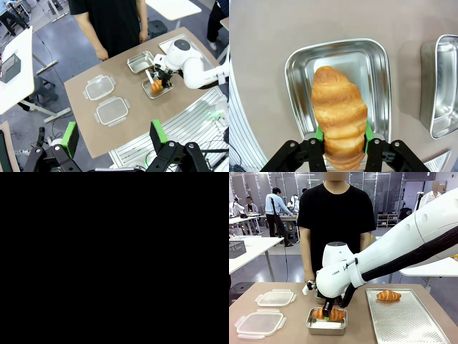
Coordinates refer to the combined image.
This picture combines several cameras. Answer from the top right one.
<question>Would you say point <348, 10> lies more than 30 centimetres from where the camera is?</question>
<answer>no</answer>
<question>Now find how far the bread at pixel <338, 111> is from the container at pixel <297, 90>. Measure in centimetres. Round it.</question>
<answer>approx 10 centimetres</answer>
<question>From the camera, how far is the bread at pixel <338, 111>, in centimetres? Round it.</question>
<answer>Roughly 10 centimetres.</answer>
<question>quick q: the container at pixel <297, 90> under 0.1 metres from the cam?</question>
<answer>no</answer>
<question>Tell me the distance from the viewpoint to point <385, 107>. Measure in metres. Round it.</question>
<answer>Maybe 0.17 metres.</answer>
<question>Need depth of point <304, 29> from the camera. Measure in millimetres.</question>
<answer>Roughly 187 millimetres from the viewpoint.</answer>
